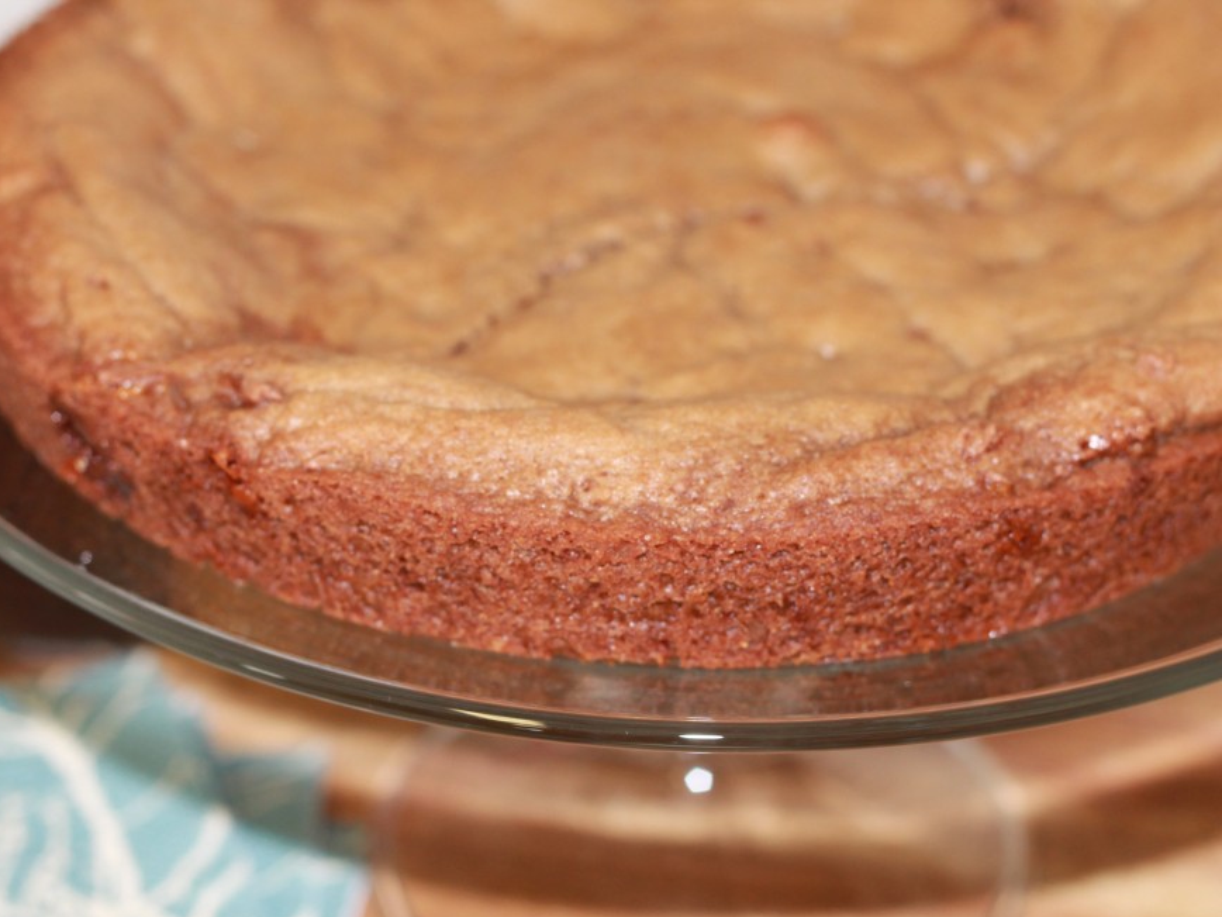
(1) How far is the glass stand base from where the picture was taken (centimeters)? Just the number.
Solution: 43.3
